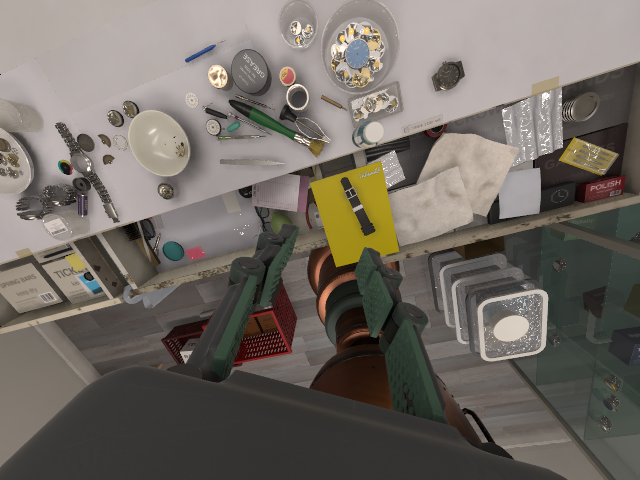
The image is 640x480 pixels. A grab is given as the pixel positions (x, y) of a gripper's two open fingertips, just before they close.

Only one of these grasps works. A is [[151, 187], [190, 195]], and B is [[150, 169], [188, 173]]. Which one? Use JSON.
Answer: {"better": "A", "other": "misses"}

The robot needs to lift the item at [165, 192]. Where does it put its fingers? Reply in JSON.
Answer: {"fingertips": [[155, 182], [186, 197]]}

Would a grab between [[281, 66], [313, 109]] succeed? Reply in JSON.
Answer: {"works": true}

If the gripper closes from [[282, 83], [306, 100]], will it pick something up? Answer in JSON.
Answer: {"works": false, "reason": "too_narrow"}

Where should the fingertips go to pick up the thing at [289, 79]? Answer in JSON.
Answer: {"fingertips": [[283, 99], [306, 83]]}

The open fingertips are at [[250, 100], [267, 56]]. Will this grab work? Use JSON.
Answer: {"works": true}

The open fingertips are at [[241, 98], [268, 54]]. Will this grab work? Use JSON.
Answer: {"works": true}

